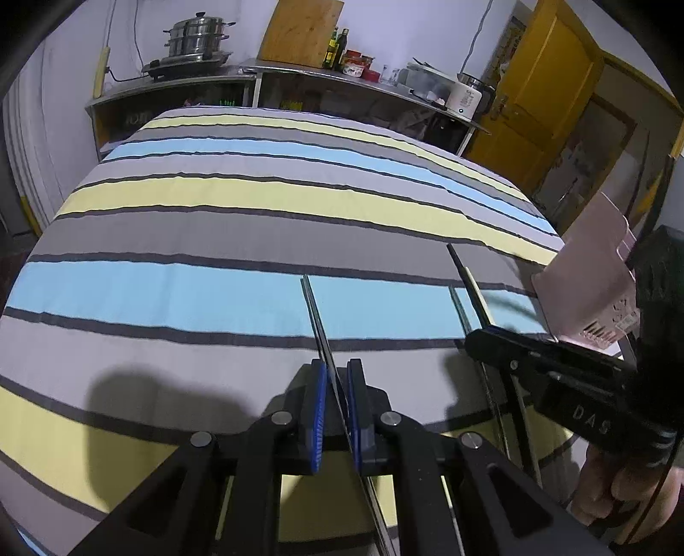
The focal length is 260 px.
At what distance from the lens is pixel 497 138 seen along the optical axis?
1.098 m

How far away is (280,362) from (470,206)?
301 millimetres

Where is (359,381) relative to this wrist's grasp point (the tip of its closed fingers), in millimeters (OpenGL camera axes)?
(9, 2, 29)

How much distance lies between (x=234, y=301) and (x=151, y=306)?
0.050 metres

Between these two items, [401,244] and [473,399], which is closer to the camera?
[473,399]

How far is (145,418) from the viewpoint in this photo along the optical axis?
8.9cm

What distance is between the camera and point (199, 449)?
6.0cm

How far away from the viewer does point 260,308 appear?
140 mm

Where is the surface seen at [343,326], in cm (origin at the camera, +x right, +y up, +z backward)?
(0.3, -1.5, -14.7)

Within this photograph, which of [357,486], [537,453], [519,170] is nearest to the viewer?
[357,486]

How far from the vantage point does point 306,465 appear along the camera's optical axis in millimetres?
67

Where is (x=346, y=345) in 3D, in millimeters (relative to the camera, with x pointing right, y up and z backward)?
(4, -25, -141)

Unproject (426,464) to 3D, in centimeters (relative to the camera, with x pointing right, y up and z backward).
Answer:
(2.4, -4.5, -5.8)

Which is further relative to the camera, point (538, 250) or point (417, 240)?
point (538, 250)

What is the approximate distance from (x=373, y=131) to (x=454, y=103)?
94.2 centimetres

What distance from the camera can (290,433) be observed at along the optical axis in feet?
0.249

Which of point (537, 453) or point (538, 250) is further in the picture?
point (538, 250)

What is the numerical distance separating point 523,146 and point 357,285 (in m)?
1.803

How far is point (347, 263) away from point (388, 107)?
142.8 cm

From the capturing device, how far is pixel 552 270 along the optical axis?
0.217m

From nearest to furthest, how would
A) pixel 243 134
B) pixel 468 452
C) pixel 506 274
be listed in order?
pixel 468 452, pixel 506 274, pixel 243 134

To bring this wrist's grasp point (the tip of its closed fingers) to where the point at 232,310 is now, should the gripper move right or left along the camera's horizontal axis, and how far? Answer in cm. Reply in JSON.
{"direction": "left", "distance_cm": 5.7}

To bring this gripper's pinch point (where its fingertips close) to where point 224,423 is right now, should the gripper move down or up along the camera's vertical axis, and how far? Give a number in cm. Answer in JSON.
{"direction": "down", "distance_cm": 2.1}

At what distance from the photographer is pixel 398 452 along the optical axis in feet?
0.218

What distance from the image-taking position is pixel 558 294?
0.667 feet

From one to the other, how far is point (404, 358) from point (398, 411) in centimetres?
3.1

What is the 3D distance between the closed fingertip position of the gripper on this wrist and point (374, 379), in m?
0.021
